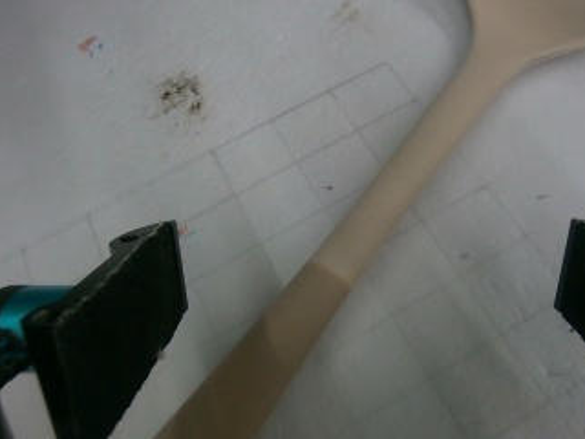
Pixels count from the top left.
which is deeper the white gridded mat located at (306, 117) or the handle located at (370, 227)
white gridded mat
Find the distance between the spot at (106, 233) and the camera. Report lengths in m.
0.139
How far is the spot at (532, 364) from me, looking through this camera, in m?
0.102
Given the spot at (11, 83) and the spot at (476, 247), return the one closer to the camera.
spot at (476, 247)
